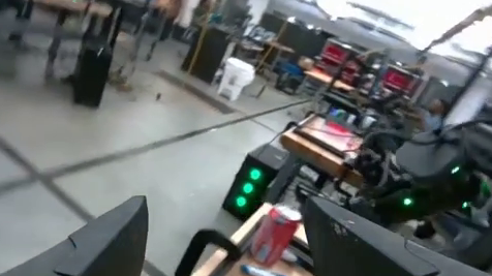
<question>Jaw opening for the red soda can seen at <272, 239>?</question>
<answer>It's about 67 millimeters across.</answer>
